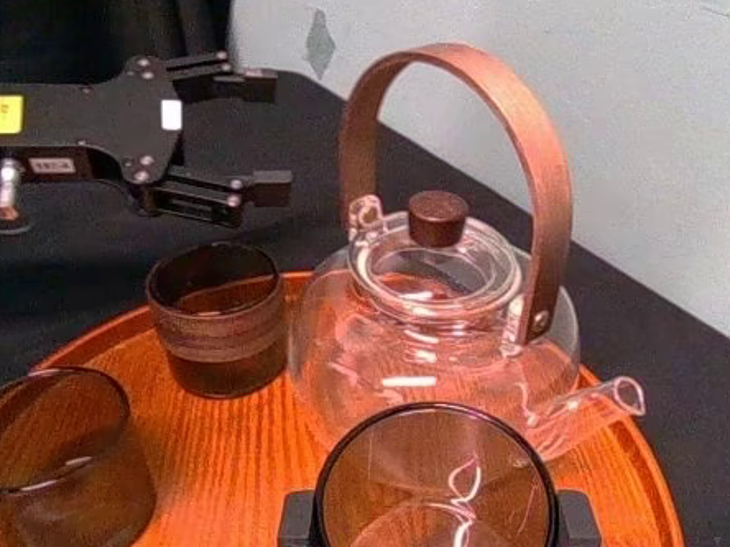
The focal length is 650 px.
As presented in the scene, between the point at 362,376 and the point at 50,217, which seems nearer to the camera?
the point at 362,376

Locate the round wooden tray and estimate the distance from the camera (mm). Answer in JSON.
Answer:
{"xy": [214, 460], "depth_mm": 319}

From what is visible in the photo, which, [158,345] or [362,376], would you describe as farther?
[158,345]

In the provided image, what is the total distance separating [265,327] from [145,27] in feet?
2.381

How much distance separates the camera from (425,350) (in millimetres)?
271

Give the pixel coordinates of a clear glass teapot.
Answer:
(434, 294)

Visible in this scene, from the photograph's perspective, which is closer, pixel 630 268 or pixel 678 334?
pixel 678 334

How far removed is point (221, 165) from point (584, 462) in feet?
1.431

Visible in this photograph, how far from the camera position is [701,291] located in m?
0.414

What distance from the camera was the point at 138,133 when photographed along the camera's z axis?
32.9 cm

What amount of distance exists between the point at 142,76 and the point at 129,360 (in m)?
0.158

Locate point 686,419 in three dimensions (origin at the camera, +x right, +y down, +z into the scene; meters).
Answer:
(0.176, 0.080, 0.336)

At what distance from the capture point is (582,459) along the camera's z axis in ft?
1.021

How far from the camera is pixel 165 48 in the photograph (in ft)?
3.059

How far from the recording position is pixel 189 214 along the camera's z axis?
0.328 meters

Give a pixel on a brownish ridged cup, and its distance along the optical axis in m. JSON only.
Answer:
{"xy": [216, 319], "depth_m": 0.323}

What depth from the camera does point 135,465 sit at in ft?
0.896

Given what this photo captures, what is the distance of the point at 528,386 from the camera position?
0.268 metres

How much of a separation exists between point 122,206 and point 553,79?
356mm

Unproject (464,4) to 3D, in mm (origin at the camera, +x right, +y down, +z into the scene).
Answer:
(83, -221, 542)
